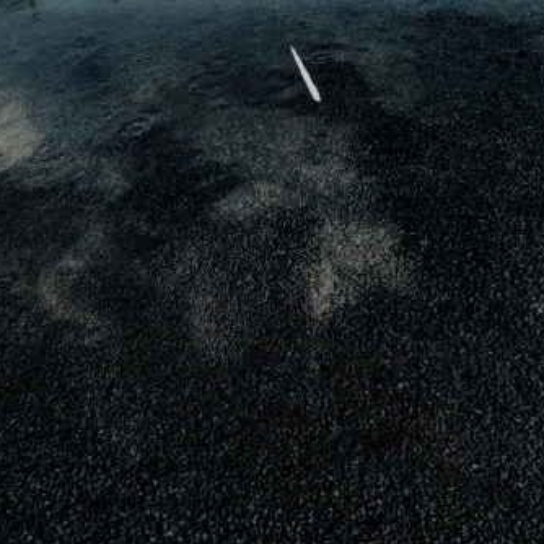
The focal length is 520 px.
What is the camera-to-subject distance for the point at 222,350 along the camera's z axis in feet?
5.03

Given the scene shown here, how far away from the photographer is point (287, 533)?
1166 millimetres

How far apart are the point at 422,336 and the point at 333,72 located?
1.77 m

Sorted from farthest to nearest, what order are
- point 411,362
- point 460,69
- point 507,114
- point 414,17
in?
point 414,17
point 460,69
point 507,114
point 411,362

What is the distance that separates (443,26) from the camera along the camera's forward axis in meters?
2.93

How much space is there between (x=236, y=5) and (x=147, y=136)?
1.86m

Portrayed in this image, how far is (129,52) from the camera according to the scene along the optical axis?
3.42 metres

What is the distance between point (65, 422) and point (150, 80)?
7.32ft

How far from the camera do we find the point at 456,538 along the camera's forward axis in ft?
3.66

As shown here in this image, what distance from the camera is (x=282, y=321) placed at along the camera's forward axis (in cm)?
158

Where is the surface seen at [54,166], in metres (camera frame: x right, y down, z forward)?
(-1.05, -0.51, 2.45)

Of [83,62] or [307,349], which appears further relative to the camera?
[83,62]

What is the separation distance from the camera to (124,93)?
9.66 ft

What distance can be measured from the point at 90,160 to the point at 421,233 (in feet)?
5.21

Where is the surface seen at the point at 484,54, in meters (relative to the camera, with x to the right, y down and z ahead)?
(1.08, -1.11, 2.61)

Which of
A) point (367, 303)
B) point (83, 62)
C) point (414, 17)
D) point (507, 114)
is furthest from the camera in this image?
point (83, 62)

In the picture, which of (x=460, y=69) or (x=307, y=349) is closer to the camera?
(x=307, y=349)

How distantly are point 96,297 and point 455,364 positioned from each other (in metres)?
1.15

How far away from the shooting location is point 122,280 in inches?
71.1

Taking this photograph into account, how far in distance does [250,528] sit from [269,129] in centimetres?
173

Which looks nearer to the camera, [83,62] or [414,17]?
[414,17]

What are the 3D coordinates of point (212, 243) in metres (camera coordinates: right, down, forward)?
(-0.22, -0.11, 1.88)

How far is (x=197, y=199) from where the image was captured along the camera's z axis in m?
2.09
